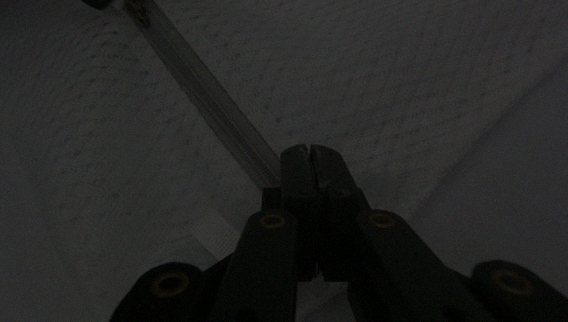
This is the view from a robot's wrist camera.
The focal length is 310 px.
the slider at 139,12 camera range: 16 centimeters
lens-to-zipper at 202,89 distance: 13 centimeters
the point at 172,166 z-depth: 11 centimeters
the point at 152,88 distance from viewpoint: 14 centimeters
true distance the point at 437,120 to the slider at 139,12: 15 centimeters
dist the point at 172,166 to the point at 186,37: 7 centimeters
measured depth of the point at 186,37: 14 centimeters
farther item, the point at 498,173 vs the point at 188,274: The point at 498,173
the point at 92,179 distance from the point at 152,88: 5 centimeters
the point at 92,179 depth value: 11 centimeters
